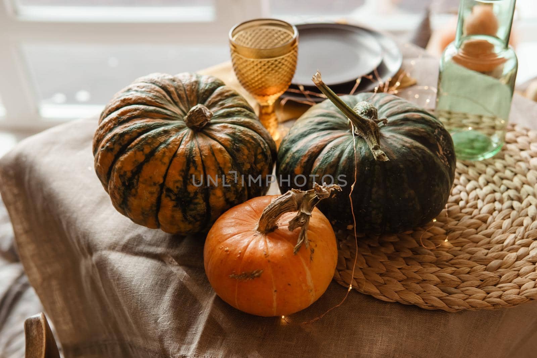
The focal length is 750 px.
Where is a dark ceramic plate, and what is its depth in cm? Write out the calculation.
Pixel: (365, 85)
Opposite edges: (282, 95), (401, 53)
Size in pixels = sqrt((401 - 282)^2 + (95 - 53)^2) = 126 px
Real size: about 18.8 cm
Depth = focal length * real size / size in pixels = 750 * 18.8 / 126 = 111.9 cm
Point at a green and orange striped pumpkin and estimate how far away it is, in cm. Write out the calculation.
Pixel: (180, 152)
Opposite edges: (93, 148), (275, 153)
Size in pixels = sqrt((275 - 93)^2 + (153 - 148)^2) = 182 px
Real size: about 20.3 cm
Depth = focal length * real size / size in pixels = 750 * 20.3 / 182 = 83.7 cm
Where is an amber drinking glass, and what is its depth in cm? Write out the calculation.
Pixel: (264, 62)
Opposite edges: (260, 18), (274, 140)
Size in pixels = sqrt((274 - 260)^2 + (140 - 18)^2) = 123 px
Real size: about 15.7 cm
Depth = focal length * real size / size in pixels = 750 * 15.7 / 123 = 95.7 cm
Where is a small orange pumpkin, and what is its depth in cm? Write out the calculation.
Pixel: (272, 253)
Opposite edges: (214, 289), (340, 188)
Size in pixels = sqrt((340 - 214)^2 + (289 - 188)^2) = 161 px
Real size: about 16.5 cm
Depth = focal length * real size / size in pixels = 750 * 16.5 / 161 = 76.9 cm
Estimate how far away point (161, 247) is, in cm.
88.9
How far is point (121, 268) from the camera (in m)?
0.87
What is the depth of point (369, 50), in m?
1.16
